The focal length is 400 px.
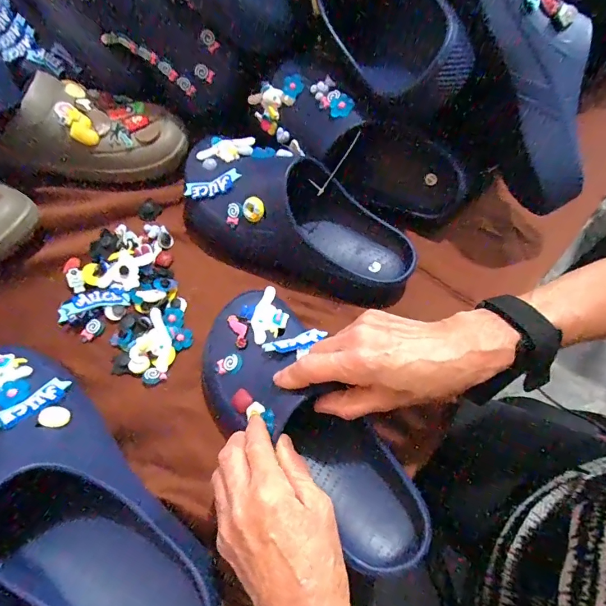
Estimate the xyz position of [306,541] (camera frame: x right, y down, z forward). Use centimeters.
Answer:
(0.2, 14.6, 24.6)

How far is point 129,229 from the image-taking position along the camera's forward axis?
1.540ft

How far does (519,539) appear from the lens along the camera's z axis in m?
0.36

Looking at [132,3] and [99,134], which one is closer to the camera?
[132,3]

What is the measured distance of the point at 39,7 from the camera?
478mm

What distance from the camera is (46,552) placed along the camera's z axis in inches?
11.92

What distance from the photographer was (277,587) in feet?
0.79

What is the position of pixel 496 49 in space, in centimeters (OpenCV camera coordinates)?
(16.5, -21.6, 34.2)

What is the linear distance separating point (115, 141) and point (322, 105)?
0.797 feet

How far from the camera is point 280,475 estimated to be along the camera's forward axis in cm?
27.0

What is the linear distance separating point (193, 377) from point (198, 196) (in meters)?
0.19

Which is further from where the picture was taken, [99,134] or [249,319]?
[99,134]

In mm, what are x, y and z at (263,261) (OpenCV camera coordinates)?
(-43, -45, 437)

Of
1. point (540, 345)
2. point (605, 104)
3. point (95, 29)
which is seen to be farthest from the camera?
point (605, 104)

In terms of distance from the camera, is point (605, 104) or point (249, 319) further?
point (605, 104)

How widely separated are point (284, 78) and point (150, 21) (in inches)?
5.81

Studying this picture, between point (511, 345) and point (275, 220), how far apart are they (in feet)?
0.80

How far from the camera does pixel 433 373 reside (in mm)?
275

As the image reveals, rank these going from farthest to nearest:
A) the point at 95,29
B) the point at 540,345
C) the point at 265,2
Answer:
the point at 95,29 → the point at 265,2 → the point at 540,345

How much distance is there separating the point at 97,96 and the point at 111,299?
24.5cm

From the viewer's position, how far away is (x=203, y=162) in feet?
1.44

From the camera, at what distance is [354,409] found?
29.5 cm

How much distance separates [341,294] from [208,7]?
0.33 meters
